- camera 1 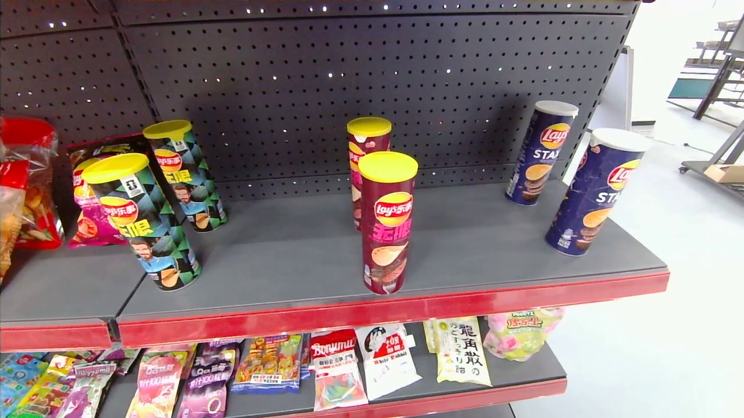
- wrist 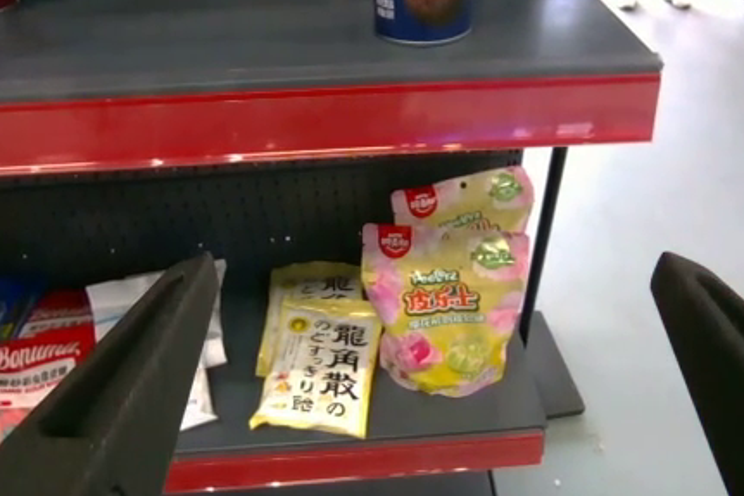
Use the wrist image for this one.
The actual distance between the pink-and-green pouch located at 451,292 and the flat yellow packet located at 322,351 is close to 19 centimetres.
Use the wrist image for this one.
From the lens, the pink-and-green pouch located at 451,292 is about 59 centimetres away.
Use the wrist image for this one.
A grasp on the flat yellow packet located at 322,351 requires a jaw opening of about 12 centimetres.
